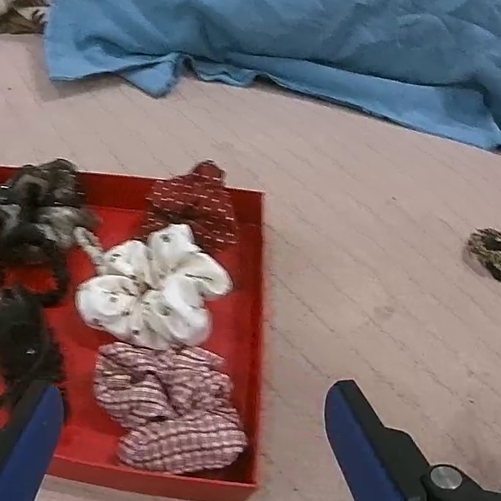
Prompt: Is the patterned cloth located at (x=172, y=397) wider than 9 cm in width? Write 1 for yes and 0 for no.
Response: 0

Prompt: Which direction must the white scrunchie located at (x=148, y=291) be moved, horizontally, to be centred in the photograph?
Response: Right.

Prompt: camera frame: the location of the white scrunchie located at (x=148, y=291) relative to the patterned cloth located at (x=172, y=397), as left/right, up/down, forward/back distances?
Response: 1.7 cm left; 5.4 cm up; 4.3 cm forward.

